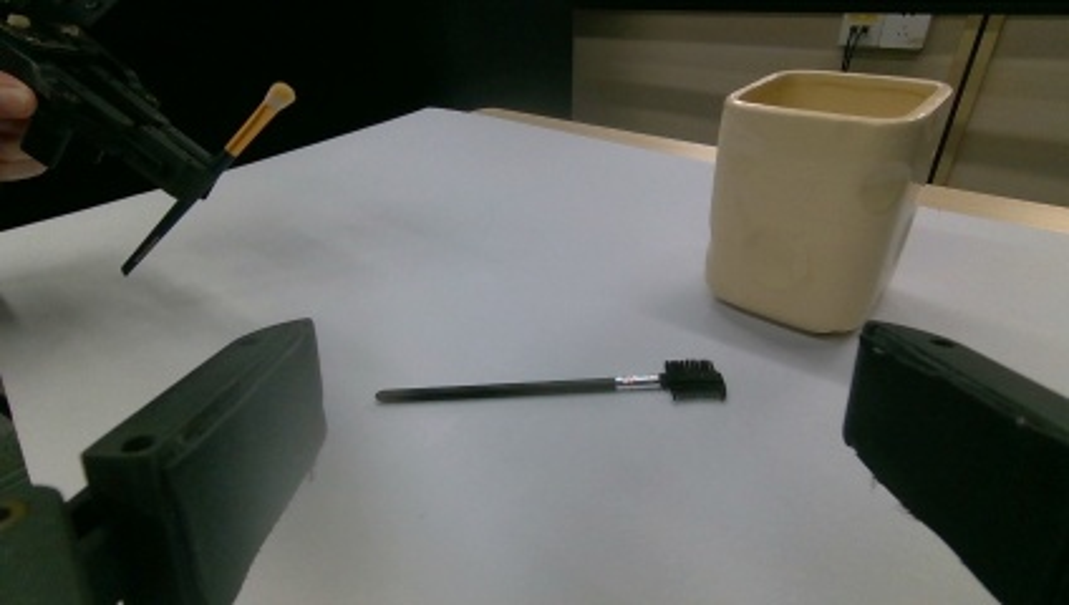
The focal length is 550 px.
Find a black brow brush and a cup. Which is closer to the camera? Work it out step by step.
Black brow brush: pixel (692, 379), depth ≈ 25.1 cm
Cup: pixel (830, 132), depth ≈ 22.1 cm
Compare the depths: 22.1 < 25.1
Closer to the camera: cup
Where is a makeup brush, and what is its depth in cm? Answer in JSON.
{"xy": [281, 97], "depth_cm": 28.3}
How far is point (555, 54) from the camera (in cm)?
141.4
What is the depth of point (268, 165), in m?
0.580
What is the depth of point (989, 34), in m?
1.116
